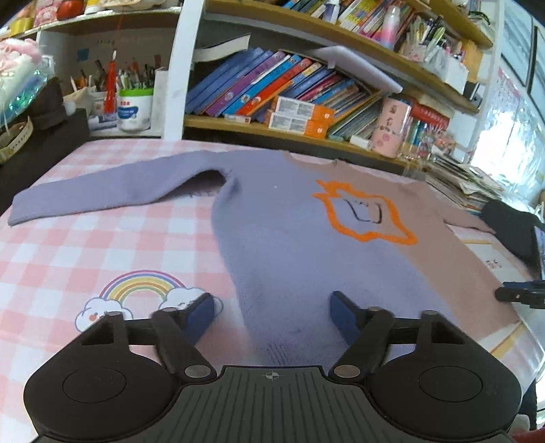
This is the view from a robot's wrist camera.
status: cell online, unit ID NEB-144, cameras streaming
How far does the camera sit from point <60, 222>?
19.5 centimetres
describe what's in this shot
A long-sleeved garment in lavender and mauve-brown with an orange outline on it is spread on a pink checked tabletop, with shelves of books and pens behind it and black gripper parts in the foreground.
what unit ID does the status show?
NEB-144
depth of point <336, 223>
28.6 centimetres
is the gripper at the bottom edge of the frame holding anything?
Nothing that I can see
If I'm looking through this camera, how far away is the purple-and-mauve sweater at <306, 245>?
23.2 centimetres
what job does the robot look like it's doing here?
Probably folding or flattening a garment
